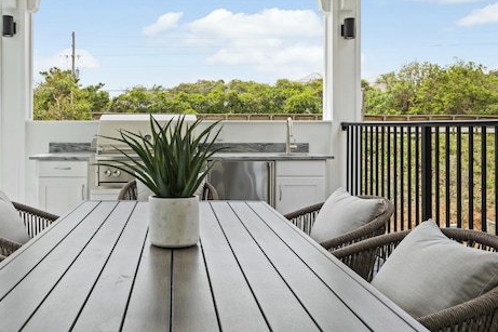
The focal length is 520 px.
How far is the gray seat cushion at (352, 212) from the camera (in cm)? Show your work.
Endpoints: (309, 234), (383, 199)
Physical span ≈ 34.0 cm
Span in pixels = √((383 - 309)² + (234 - 199)²) = 82 px
Depth = focal length × physical span / span in pixels = 520 × 34.0 / 82 = 215.6 cm
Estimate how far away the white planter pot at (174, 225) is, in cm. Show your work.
Endpoints: (174, 198), (174, 248)
Physical span ≈ 15.7 cm
Span in pixels = 248 - 198 = 50 px
Depth = focal length × physical span / span in pixels = 520 × 15.7 / 50 = 163.3 cm
